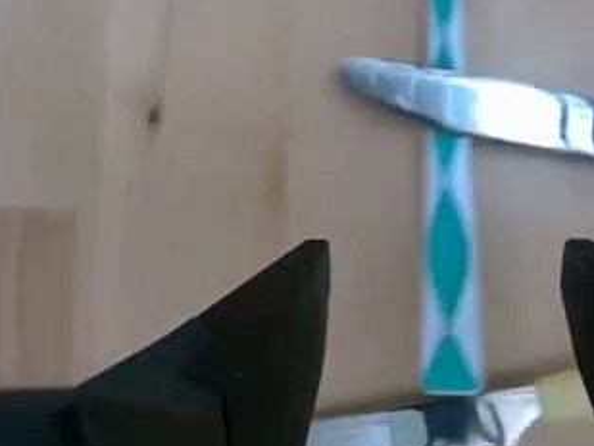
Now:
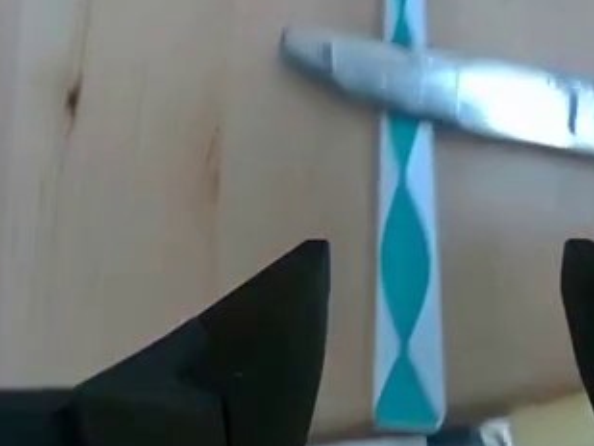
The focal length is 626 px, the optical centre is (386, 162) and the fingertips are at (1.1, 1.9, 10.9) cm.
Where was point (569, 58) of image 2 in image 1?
[585, 76]
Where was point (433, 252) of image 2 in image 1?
[472, 247]
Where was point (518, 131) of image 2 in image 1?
[535, 142]
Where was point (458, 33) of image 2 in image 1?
[492, 54]
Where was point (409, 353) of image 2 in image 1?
[453, 330]
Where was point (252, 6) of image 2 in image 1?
[310, 35]
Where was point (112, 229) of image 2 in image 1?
[191, 230]
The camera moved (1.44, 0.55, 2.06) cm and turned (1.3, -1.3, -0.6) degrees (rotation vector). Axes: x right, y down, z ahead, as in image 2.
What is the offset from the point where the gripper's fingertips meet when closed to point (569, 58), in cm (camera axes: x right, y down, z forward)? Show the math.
Match in image 1: (585, 76)
Lens distortion: small
Without the rotation = (585, 76) rotated by (-1.3, 1.3, 0.6) degrees = (601, 92)
Disparity in y = 92 - 58 = 34 px
Pixels from centre = 92 - 162 = -70 px
Depth = (focal length · move down - pixels from centre · move ahead) / disparity = (626 · 0.55 - (-70) · 2.06) / 34 = (344.3 - (-144.2)) / 34 = 488.5 / 34 = 14.4 cm
Right of the camera = (x - centre x) · depth / focal length = (569 - 386) · 14.4 / 626 = 4.2 cm
Down from the camera = (y - centre y) · depth / focal length = (58 - 162) · 14.4 / 626 = -2.4 cm
From the fingertips = (right, down, depth) - fingertips = (4.2, -2.4, 14.4) - (1.1, 1.9, 10.9) = (3.1, -4.3, 3.5) cm
Is that point where the fingertips would close? no
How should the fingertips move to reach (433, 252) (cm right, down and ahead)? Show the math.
Match in image 1: (472, 247)
Lens distortion: small
Without the rotation = (472, 247) rotated by (-1.3, 1.3, 0.6) degrees = (486, 263)
Disparity in x = 486 - 433 = 53 px
Pixels from centre = 486 - 386 = 100 px
Depth = (focal length · move right - pixels from centre · move ahead) / disparity = (626 · 1.44 - 100 · 2.06) / 53 = (901.44 - 206) / 53 = 695.44 / 53 = 13.1 cm
Right of the camera = (x - centre x) · depth / focal length = (433 - 386) · 13.1 / 626 = 1.0 cm
Down from the camera = (y - centre y) · depth / focal length = (252 - 162) · 13.1 / 626 = 1.9 cm
From the fingertips = (right, down, depth) - fingertips = (1.0, 1.9, 13.1) - (1.1, 1.9, 10.9) = (-0.1, 0.0, 2.2) cm
Is that point where the fingertips would close? no
